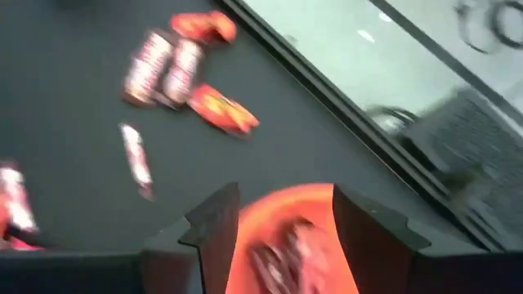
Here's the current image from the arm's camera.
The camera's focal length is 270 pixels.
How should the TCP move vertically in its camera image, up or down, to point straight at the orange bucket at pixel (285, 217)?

Move down in the image.

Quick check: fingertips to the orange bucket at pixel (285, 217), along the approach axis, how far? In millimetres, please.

128 mm more.

